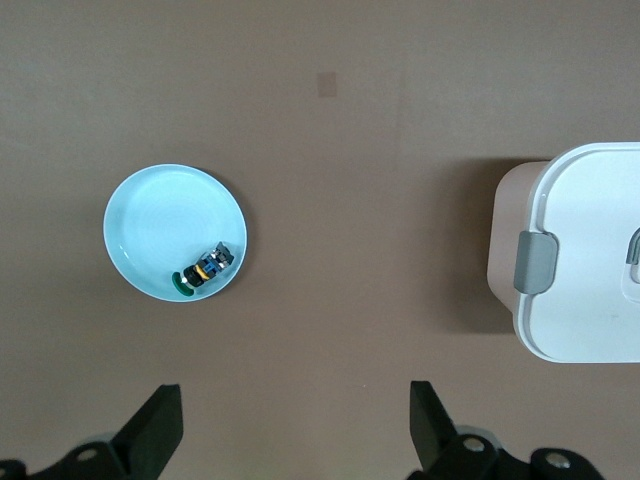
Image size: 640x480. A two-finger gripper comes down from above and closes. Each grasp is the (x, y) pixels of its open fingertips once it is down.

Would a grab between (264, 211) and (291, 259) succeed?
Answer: No

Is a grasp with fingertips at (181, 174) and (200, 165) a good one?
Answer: No

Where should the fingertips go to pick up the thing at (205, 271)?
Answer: [[192, 252], [224, 293]]

